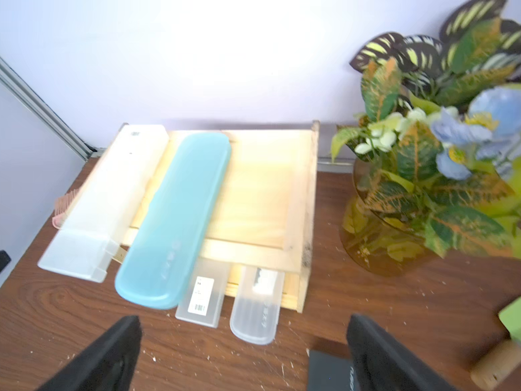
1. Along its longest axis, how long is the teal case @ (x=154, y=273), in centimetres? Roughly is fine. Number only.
22
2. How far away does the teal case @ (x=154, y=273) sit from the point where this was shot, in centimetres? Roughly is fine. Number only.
22
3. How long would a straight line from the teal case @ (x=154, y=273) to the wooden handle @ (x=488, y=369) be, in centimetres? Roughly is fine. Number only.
44
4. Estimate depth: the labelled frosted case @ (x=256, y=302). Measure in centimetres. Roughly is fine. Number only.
38
